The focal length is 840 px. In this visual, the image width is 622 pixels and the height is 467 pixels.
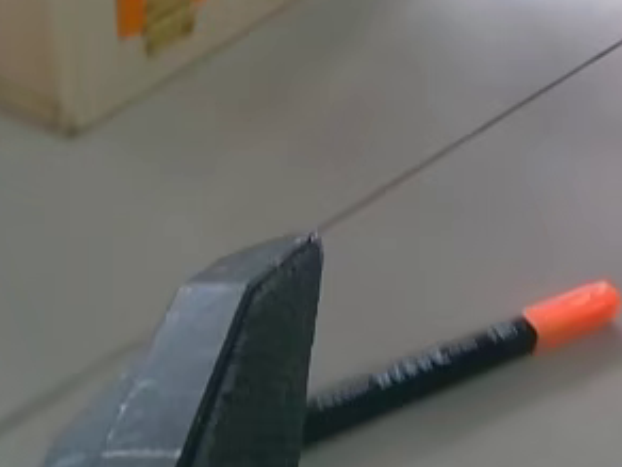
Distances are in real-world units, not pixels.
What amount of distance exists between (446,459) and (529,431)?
0.023 meters

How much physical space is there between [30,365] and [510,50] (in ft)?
0.793

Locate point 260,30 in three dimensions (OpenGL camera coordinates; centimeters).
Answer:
(-2.0, 8.6, -36.2)

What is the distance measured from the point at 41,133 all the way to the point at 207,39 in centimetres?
7.9

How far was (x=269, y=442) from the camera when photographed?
79 mm

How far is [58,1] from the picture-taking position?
275 millimetres

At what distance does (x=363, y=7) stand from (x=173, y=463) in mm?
350

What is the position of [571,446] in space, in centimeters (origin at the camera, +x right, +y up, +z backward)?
(6.3, -5.2, -19.8)

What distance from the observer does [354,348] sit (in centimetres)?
22.3

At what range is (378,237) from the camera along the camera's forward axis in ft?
0.843

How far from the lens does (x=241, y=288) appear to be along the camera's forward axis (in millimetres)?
80

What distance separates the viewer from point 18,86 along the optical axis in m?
0.298

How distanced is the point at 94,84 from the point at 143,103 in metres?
0.021

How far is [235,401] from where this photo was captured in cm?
7.1

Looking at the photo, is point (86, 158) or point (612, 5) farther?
point (612, 5)

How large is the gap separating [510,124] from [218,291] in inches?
9.97

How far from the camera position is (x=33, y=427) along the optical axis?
0.663ft

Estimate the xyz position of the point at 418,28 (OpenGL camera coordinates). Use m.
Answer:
(0.049, 0.092, -0.376)

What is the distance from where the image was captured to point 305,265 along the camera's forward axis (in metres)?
0.093
